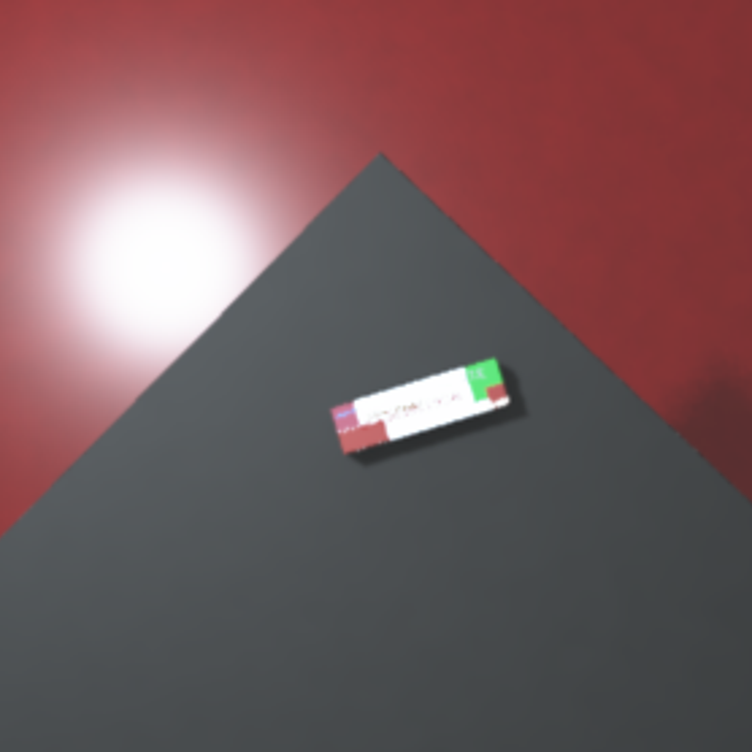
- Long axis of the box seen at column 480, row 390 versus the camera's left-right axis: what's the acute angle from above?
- about 17 degrees
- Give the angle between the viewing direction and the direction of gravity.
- about 5 degrees
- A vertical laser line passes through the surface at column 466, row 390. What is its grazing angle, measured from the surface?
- about 90 degrees
